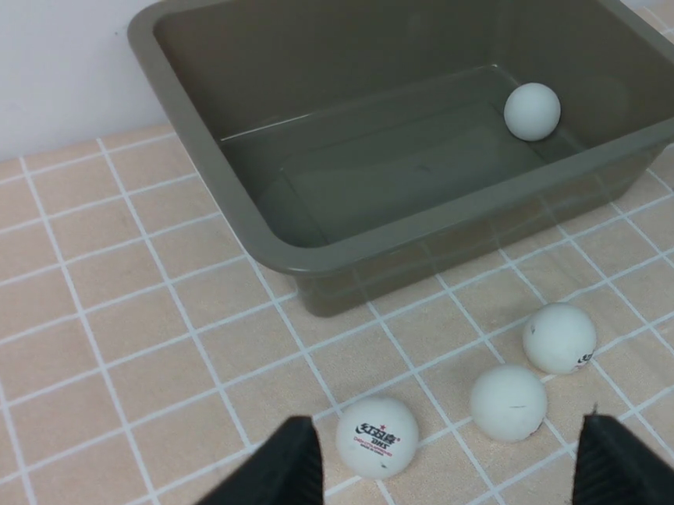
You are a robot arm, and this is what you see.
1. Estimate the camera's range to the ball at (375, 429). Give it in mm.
around 317 millimeters
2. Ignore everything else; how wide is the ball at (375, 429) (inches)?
around 1.5 inches
